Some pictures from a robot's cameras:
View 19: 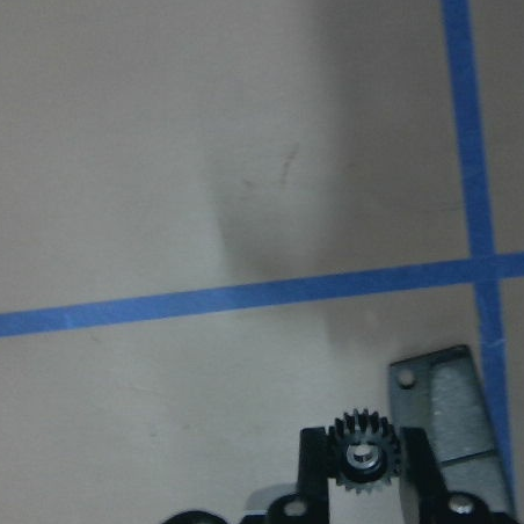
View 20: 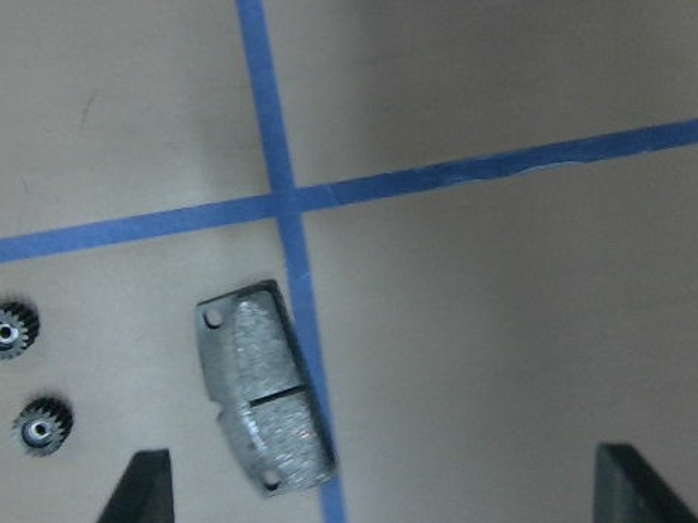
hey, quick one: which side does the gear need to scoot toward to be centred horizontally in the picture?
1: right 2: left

1: right

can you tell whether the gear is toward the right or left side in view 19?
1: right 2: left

1: right

